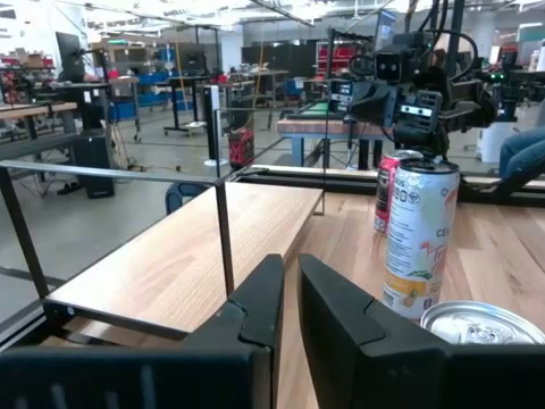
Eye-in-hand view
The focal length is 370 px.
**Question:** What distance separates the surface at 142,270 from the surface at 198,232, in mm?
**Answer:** 107 millimeters

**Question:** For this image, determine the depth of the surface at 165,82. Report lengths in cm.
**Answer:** 469.0 centimeters

